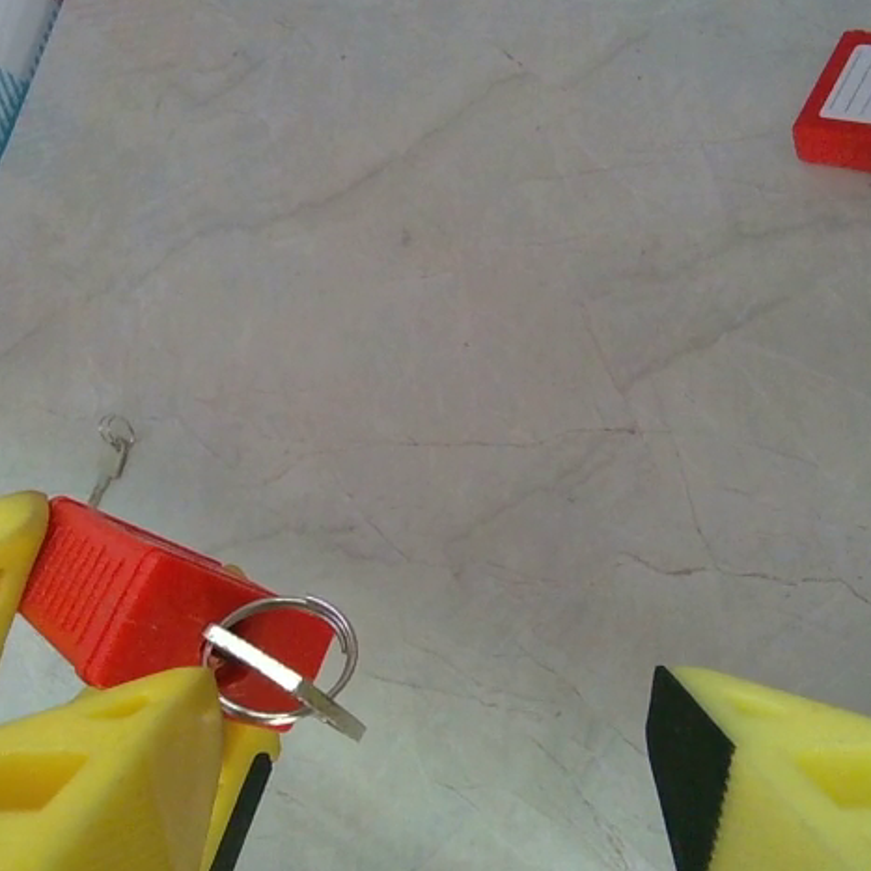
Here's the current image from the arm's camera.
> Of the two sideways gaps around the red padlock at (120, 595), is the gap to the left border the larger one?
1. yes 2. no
2
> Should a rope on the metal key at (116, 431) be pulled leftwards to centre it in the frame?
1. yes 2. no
2
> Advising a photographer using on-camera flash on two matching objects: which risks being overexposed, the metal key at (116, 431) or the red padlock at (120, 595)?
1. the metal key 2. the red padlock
2
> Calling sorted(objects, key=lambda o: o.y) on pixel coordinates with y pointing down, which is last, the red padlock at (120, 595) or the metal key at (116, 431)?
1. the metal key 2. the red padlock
2
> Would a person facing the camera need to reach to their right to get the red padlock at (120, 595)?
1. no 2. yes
2
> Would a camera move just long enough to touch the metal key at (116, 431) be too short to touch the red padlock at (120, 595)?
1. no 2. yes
1
